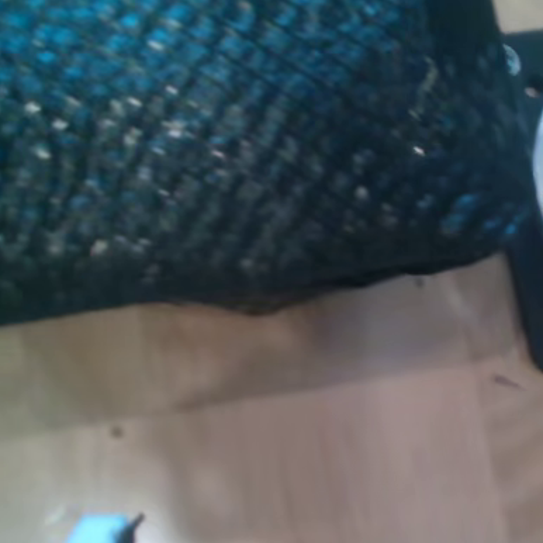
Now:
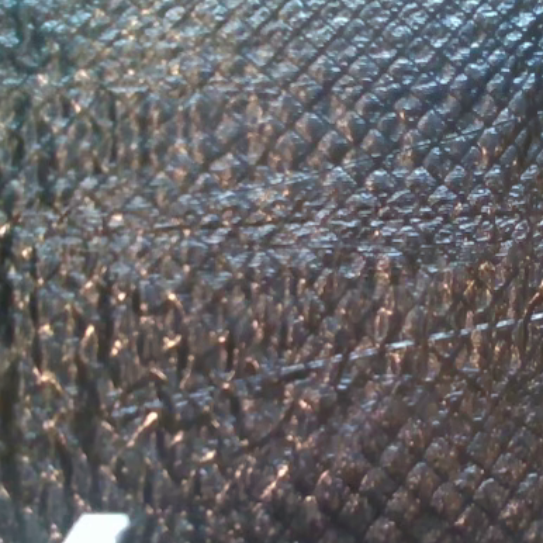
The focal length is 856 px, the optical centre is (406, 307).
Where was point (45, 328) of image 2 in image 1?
out of view
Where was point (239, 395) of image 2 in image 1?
out of view
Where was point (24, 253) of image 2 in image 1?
out of view
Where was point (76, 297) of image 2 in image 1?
out of view
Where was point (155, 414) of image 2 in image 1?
out of view
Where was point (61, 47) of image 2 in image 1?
out of view
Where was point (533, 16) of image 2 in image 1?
out of view
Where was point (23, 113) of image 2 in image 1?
out of view
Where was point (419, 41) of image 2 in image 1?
out of view
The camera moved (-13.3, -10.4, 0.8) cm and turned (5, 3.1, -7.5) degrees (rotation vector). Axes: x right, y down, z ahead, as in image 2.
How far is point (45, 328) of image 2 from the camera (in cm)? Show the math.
Same point in image 1: out of view, so can't triangulate
Estimated depth ~ 22.0 cm
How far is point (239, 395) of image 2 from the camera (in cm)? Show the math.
Same point in image 1: out of view, so can't triangulate
Estimated depth ~ 22.4 cm
